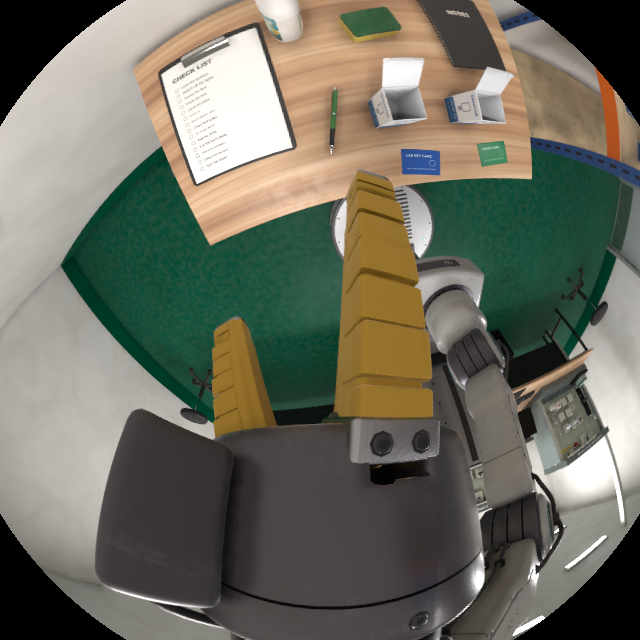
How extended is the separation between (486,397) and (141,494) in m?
0.387

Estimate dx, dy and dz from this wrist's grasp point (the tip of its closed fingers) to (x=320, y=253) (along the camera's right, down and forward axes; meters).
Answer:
(-0.002, -0.421, 1.286)

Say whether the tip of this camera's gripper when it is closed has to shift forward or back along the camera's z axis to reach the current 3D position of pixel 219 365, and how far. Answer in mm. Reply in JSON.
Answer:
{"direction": "back", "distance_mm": 28}

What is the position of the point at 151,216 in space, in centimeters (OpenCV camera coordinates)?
(-119.5, -73.4, 116.6)

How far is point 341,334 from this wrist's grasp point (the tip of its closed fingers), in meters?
0.079

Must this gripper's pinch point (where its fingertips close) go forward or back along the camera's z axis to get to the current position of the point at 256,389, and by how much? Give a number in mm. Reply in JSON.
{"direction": "back", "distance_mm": 44}

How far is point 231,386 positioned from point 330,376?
2.322m

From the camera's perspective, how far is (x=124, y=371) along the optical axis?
1.782 metres

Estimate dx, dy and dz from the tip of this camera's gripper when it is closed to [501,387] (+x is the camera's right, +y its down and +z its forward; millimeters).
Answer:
(268, 114, 111)

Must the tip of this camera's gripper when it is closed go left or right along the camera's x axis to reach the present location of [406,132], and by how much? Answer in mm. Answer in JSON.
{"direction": "right", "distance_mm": 158}

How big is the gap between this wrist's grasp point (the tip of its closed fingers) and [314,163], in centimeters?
35.3

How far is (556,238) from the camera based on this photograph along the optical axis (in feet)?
3.731

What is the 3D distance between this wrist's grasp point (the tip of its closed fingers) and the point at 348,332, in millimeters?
86

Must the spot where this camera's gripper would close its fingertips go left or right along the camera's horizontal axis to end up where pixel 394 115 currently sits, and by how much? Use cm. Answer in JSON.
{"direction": "right", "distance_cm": 13.1}

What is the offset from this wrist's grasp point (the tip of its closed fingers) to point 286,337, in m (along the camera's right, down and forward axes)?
(-0.298, 0.165, 1.808)

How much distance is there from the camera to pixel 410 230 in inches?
41.62

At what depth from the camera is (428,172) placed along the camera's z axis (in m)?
0.348

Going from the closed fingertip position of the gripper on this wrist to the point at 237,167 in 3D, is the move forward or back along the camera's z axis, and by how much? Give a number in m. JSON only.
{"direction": "forward", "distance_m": 0.207}

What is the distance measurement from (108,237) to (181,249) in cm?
81.1

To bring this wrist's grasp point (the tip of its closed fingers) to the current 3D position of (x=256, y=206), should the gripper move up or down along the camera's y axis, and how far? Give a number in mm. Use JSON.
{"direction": "up", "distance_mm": 219}
